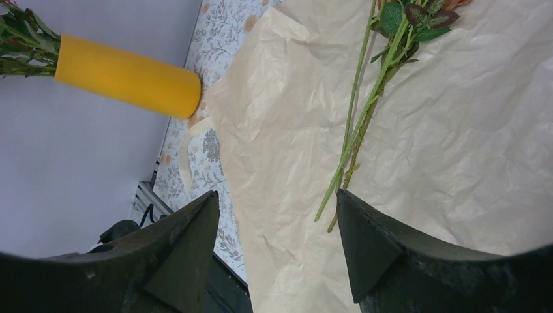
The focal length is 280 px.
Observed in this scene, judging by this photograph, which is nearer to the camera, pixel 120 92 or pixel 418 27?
pixel 418 27

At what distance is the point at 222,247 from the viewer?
0.54m

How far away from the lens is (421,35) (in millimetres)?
316

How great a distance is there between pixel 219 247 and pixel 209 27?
527 millimetres

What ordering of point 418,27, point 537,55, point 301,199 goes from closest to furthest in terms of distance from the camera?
1. point 537,55
2. point 418,27
3. point 301,199

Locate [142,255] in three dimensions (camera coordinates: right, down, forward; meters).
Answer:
(-0.033, 0.023, 0.068)

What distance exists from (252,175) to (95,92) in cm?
36.3

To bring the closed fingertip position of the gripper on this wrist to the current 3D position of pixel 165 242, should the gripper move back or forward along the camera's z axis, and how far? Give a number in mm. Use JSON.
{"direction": "back", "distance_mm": 69}

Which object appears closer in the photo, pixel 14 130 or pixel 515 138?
pixel 515 138

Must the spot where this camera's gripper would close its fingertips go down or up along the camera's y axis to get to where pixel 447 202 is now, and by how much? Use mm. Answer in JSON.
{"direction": "down", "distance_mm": 26}

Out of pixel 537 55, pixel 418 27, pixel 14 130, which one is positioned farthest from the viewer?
pixel 14 130

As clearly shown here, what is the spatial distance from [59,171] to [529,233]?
3.031 ft

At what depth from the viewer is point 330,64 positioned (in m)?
0.41

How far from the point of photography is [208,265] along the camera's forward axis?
0.12 m

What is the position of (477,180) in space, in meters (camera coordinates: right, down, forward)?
(0.196, 0.021, 0.276)

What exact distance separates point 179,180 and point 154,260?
659 mm

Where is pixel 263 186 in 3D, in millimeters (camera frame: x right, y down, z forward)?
(-26, 45, 484)

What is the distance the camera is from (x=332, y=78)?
15.95 inches

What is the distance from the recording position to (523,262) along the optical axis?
39 mm

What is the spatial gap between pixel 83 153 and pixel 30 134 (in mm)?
116

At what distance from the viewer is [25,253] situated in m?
0.73

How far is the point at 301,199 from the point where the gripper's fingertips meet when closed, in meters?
0.28

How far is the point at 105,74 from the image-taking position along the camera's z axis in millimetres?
540

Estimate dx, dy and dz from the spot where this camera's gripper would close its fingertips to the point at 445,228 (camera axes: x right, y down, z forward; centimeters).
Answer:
(17.3, 5.3, 14.0)

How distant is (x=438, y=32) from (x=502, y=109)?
0.351 feet

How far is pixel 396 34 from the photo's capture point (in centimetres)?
32.7

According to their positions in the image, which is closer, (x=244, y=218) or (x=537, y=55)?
(x=537, y=55)
